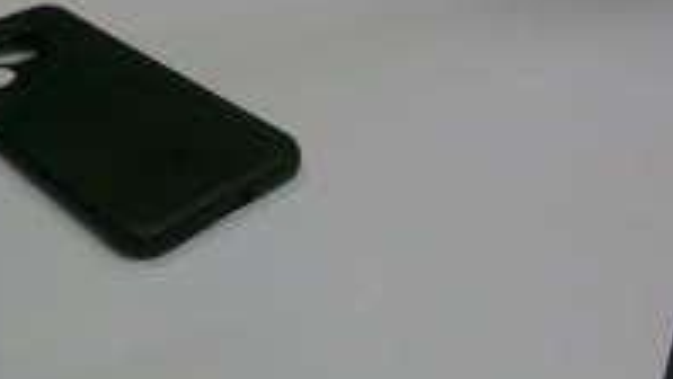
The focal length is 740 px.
Query: So how far away from us is pixel column 62, row 126 in this picture?
Result: 10.1 in.
Query: Length of the straight line joining pixel column 211, row 140 and pixel column 495, row 194?
Result: 3.9 in.
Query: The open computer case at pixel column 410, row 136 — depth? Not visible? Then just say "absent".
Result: absent
Query: Check: the black phone case at pixel column 99, row 126 nearer than 8 in to camera? Answer yes or no. Not visible? Then just say "absent".
Result: No.
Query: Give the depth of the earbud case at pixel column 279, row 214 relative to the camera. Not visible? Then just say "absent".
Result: absent
